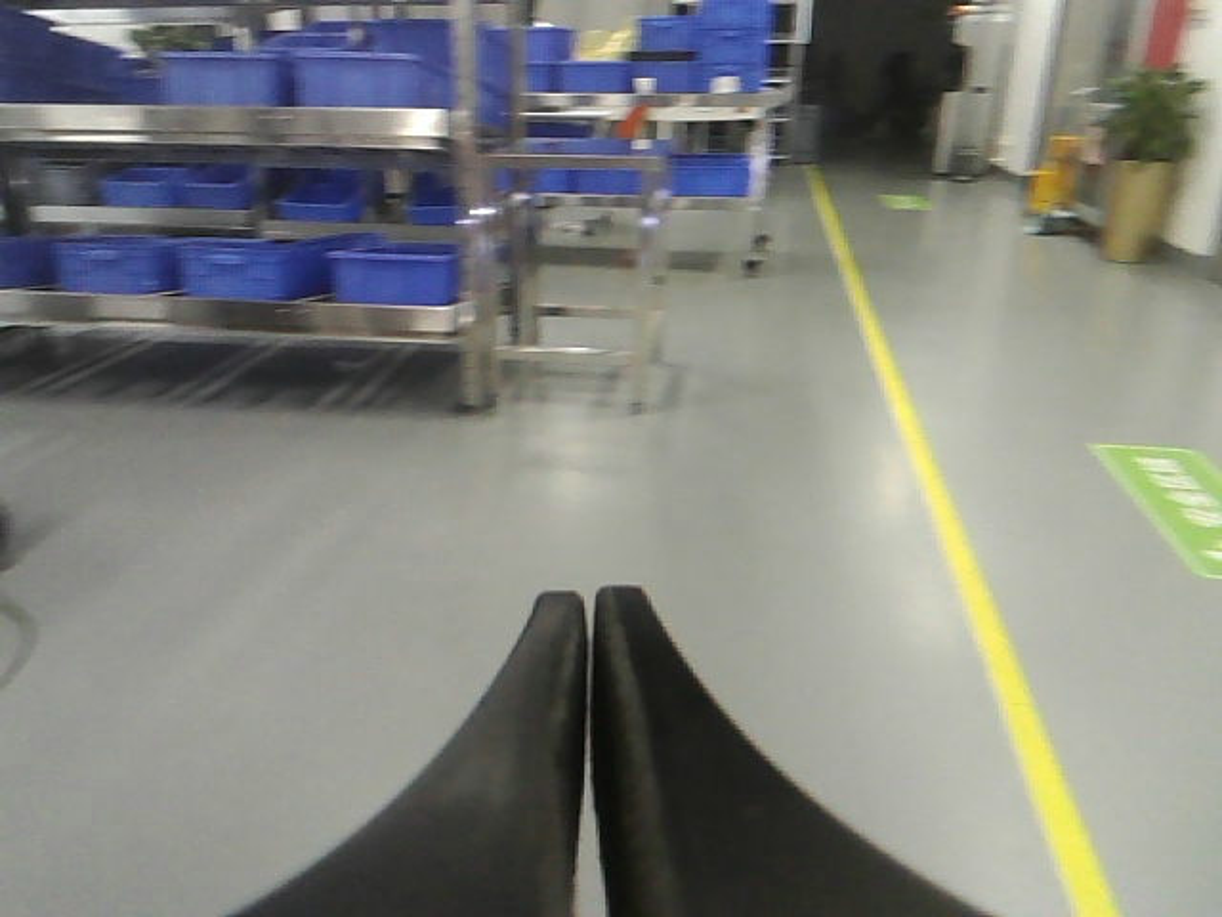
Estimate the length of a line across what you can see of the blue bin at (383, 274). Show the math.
Real span ≈ 37.3 cm
Endpoints: (333, 274), (459, 274)
Apparent span = 459 - 333 = 126 px
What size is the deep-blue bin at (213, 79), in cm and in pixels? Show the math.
Real span ≈ 36.0 cm
Endpoints: (165, 79), (289, 79)
Apparent span = 289 - 165 = 124 px
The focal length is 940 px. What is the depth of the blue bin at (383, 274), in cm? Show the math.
Depth = focal length · real span / apparent span = 940 · 37.3 / 126 = 278.3 cm
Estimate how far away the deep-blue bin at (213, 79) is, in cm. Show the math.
Depth = focal length · real span / apparent span = 940 · 36.0 / 124 = 272.9 cm
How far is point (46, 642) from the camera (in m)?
1.775
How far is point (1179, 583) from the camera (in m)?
1.977
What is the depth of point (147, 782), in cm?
141.7
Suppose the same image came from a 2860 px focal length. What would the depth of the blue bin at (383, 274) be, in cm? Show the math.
Depth = focal length · real span / apparent span = 2860 · 37.3 / 126 = 846.7 cm
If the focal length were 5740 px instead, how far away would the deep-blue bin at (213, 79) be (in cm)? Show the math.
Depth = focal length · real span / apparent span = 5740 · 36.0 / 124 = 1666.5 cm
